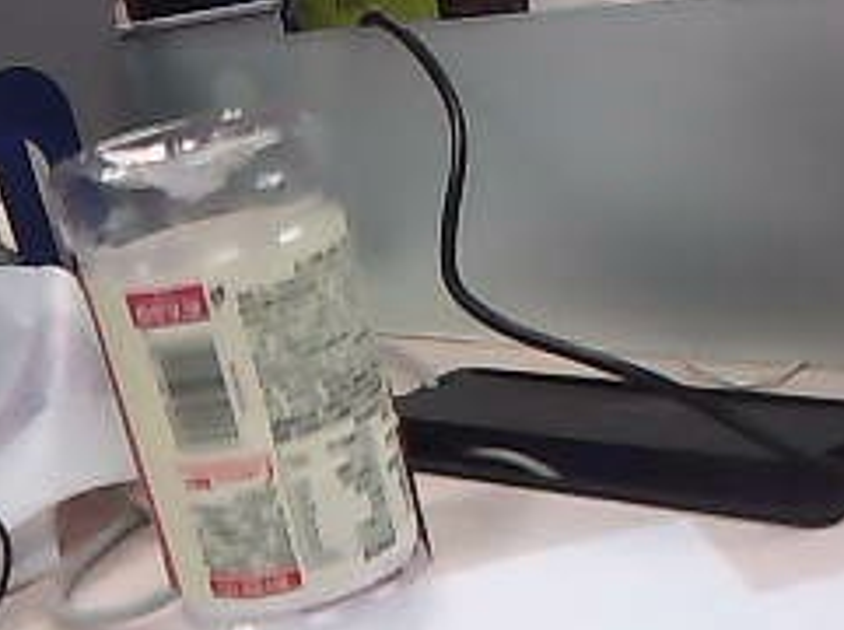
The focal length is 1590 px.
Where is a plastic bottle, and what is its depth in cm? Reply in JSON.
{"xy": [204, 225], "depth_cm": 34.6}
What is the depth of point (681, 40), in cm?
69.5
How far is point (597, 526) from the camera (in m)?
0.614
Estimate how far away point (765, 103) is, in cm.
68.5
